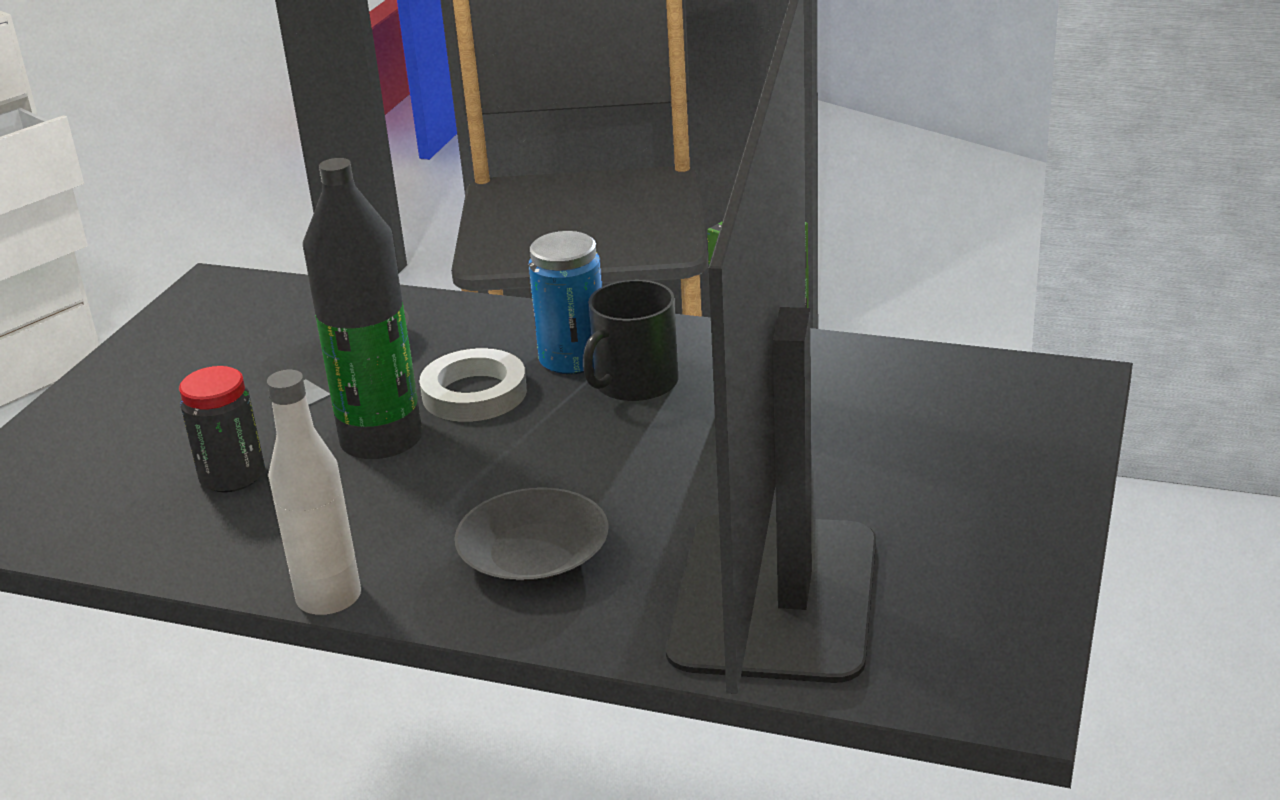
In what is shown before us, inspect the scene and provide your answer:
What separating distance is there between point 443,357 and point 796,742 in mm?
930

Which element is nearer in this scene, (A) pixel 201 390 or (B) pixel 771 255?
(B) pixel 771 255

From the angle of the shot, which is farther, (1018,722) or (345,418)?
(345,418)

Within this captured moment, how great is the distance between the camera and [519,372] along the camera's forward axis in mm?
1771

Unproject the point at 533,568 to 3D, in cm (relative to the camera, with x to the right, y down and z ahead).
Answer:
(-9.8, 15.6, 150.3)

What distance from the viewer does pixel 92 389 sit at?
1.843m

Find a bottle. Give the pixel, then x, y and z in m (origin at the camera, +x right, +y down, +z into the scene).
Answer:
(310, 504), at (-0.285, 0.091, 1.408)

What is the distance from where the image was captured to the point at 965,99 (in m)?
4.209

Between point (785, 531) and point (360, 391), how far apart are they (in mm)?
498

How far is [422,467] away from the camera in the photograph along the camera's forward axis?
65.58 inches

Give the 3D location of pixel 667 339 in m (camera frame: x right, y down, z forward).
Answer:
(0.029, -0.064, 1.733)

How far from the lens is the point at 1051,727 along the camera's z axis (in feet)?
4.240

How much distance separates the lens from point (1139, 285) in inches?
107.32

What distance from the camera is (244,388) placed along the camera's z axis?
162.0cm

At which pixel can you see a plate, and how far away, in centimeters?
[531,533], 155.0 centimeters

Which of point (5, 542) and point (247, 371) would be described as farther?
point (247, 371)

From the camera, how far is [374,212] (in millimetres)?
1587

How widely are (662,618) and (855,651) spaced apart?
6.94 inches

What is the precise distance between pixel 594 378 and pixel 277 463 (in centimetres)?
42.1
